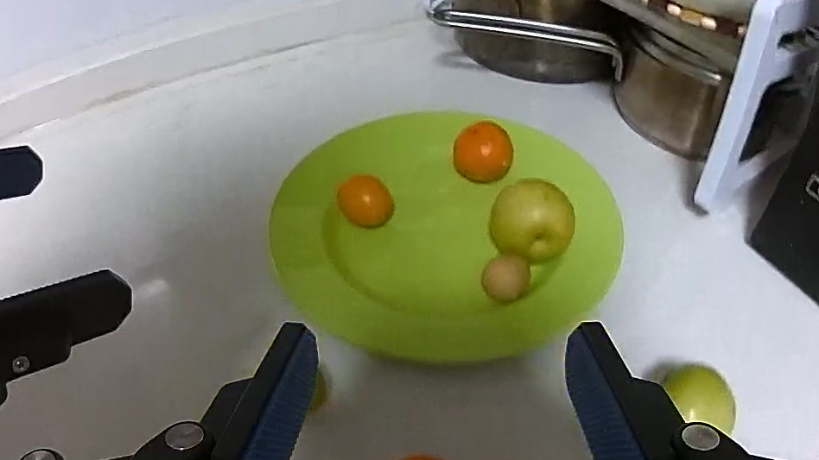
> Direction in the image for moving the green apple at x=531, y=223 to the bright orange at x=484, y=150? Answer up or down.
up
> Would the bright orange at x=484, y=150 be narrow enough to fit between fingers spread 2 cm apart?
no
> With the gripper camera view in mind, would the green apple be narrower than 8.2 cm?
yes
